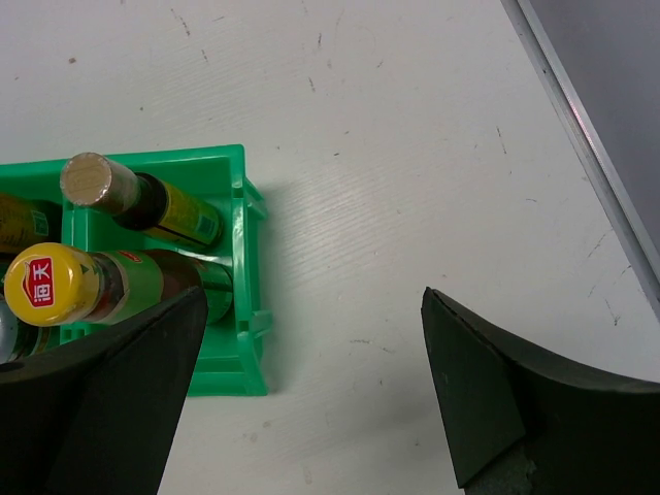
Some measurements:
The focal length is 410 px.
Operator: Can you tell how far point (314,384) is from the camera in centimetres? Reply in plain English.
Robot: Approximately 33.2 cm.
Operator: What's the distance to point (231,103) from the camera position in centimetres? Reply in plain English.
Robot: 36.3 cm or so.
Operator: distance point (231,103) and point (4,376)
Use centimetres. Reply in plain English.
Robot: Just about 33.6 cm.
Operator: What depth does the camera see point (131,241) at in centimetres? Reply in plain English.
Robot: 32.7 cm, roughly.
